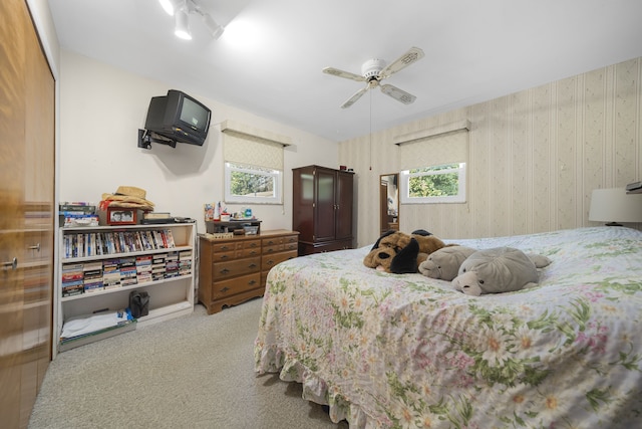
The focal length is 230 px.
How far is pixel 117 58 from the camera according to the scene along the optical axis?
7.36 ft

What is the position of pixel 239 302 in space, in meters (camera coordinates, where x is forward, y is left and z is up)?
(2.79, 1.00, -1.08)

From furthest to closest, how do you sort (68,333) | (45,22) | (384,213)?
1. (384,213)
2. (68,333)
3. (45,22)

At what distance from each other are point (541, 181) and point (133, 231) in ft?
15.0

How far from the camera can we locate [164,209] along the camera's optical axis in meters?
2.66

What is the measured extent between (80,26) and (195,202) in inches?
69.5

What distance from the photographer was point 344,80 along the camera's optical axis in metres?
2.57

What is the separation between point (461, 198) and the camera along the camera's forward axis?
327 cm

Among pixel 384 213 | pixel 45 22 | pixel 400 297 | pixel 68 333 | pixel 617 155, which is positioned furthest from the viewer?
pixel 384 213

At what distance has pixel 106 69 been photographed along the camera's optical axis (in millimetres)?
2311

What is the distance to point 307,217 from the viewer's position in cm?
375

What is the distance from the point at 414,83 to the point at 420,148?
3.86 ft

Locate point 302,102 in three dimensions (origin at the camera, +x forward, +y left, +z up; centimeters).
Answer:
(310, 25, 152)

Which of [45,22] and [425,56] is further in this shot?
[425,56]

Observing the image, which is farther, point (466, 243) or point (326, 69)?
point (466, 243)

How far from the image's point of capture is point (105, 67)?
2.31m

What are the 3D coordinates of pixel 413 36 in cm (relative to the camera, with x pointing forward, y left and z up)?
(190, -78, 149)

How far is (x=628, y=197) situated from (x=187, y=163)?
14.3ft

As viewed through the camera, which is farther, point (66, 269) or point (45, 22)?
point (66, 269)

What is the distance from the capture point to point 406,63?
69.7 inches

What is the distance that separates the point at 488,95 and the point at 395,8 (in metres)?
1.99

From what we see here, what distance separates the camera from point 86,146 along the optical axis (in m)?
2.21

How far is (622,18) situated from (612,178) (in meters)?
1.41
